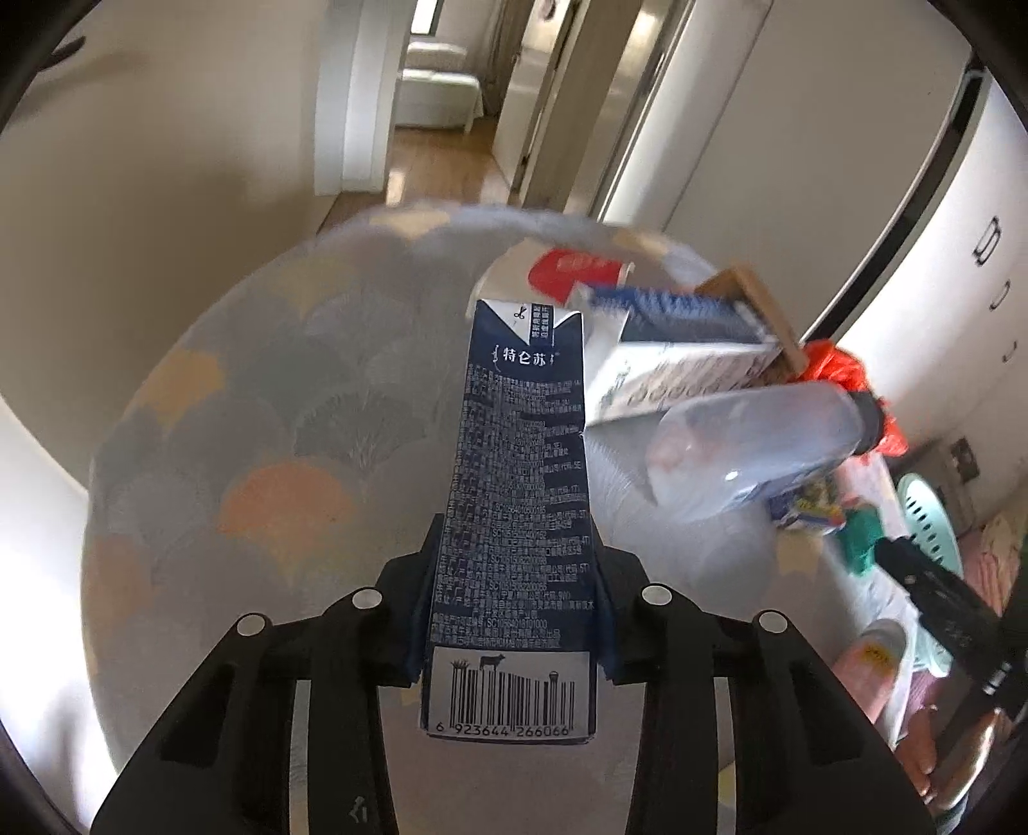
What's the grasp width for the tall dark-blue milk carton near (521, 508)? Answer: about 3.6 cm
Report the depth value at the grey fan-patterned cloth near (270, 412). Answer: about 14.3 cm
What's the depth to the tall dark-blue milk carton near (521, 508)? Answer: about 9.5 cm
